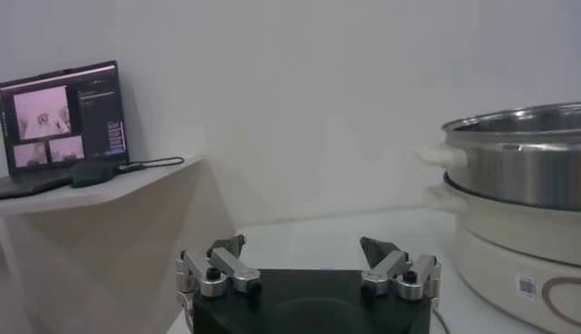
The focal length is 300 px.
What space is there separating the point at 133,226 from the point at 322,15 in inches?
29.03

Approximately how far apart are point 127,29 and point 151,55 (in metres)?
0.09

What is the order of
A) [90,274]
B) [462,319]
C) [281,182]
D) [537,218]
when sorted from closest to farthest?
[537,218], [462,319], [281,182], [90,274]

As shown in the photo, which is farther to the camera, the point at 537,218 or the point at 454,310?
the point at 454,310

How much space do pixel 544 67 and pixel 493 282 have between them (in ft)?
1.71

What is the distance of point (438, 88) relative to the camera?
2.157ft

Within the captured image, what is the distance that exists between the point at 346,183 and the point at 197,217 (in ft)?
1.33

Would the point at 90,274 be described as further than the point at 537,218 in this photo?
Yes

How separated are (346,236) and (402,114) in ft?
0.99

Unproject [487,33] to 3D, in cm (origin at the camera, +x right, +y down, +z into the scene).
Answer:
(41.5, -28.6, 62.6)

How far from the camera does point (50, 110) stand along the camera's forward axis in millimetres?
769

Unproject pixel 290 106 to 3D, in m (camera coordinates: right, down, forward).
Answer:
(-0.003, -0.147, 0.712)

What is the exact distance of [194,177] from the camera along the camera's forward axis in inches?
30.74

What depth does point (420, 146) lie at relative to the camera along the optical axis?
0.68 m

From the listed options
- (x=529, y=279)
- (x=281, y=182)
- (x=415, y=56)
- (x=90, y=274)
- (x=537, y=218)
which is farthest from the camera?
(x=90, y=274)

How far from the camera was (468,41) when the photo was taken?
63.3cm

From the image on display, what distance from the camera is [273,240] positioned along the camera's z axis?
0.66 m

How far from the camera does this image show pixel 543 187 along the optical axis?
28.9 cm

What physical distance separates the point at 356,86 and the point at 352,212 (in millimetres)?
299

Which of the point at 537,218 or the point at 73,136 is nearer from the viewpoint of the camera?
the point at 537,218

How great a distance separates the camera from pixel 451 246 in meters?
0.52

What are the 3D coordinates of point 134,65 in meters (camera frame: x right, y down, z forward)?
(-0.397, -0.259, 0.749)

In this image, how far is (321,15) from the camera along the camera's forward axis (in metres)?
0.67
